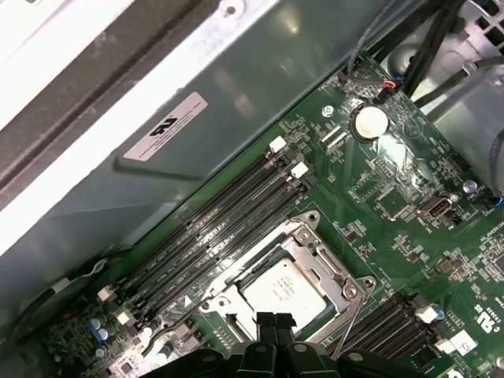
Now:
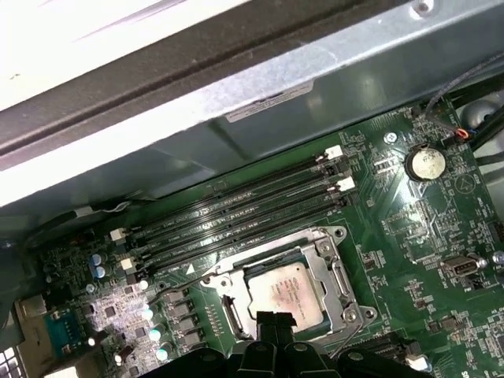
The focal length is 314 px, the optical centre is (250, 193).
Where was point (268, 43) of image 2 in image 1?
[105, 93]
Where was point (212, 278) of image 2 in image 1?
[209, 302]
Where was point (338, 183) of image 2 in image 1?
[292, 171]
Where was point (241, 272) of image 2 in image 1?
[234, 286]
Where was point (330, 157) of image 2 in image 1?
[276, 149]
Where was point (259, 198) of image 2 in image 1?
[226, 211]
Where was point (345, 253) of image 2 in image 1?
[325, 234]
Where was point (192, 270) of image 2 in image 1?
[189, 301]
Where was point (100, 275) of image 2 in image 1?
[104, 337]
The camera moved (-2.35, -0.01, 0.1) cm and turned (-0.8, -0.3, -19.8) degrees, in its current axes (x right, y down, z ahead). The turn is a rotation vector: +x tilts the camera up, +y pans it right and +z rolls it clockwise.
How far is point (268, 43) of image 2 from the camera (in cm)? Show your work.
Same point in image 1: (105, 93)
Lens distortion: small
Without the rotation = (105, 93) rotated by (0.8, 0.3, 19.8) degrees = (149, 45)
Parallax in x = 149 − 268 = -119 px
Pixels from centre = 149 − 250 = -101 px
Depth = (focal length × move right − pixels from centre × move ahead) ÷ parallax = (314 × (-2.35) − (-101) × 0.1) ÷ (-119) = (-737.9 − (-10.1)) ÷ (-119) = -727.8 ÷ (-119) = 6.1 cm
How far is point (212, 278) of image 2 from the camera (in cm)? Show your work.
Same point in image 1: (209, 302)
Lens distortion: small
Without the rotation = (209, 302) rotated by (0.8, 0.3, 19.8) degrees = (177, 277)
Parallax in x = 177 − 212 = -35 px
Pixels from centre = 177 − 250 = -73 px
Depth = (focal length × move right − pixels from centre × move ahead) ÷ parallax = (314 × (-2.35) − (-73) × 0.1) ÷ (-35) = (-737.9 − (-7.3)) ÷ (-35) = -730.6 ÷ (-35) = 20.9 cm
